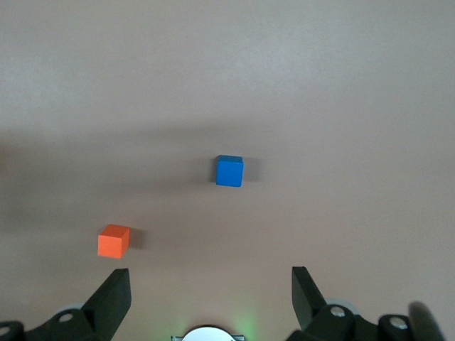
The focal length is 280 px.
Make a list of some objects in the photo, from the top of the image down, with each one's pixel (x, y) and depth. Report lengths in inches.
blue cube: [229, 168], 20.8 in
orange cube: [113, 241], 22.6 in

